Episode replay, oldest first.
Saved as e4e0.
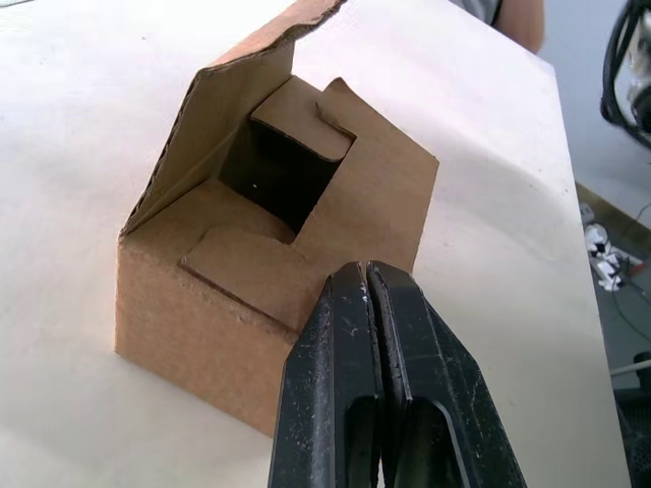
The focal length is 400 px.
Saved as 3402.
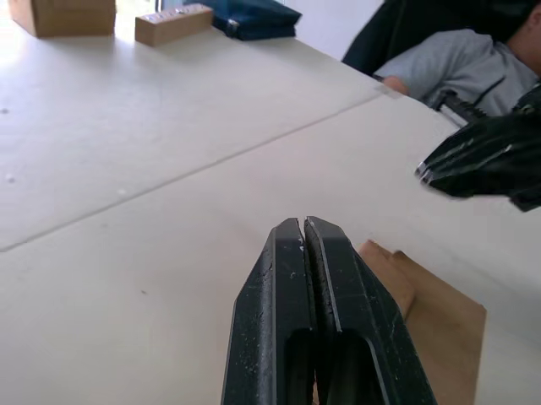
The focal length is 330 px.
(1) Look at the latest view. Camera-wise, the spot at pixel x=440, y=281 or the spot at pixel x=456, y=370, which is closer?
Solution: the spot at pixel x=456, y=370
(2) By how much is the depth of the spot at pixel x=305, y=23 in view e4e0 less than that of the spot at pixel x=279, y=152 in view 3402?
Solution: 25.5 cm
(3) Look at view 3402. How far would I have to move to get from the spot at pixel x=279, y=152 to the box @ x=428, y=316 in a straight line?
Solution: 21.8 cm
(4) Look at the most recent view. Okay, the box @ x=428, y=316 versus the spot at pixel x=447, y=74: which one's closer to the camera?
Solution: the box @ x=428, y=316
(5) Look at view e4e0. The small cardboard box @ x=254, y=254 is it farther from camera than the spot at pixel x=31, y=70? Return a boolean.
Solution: false
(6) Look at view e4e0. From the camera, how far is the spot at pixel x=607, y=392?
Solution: 19.9 cm
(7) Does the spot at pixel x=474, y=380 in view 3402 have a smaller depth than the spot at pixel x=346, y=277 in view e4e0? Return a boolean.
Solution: false
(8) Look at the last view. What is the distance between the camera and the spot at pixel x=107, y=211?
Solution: 23.5 cm
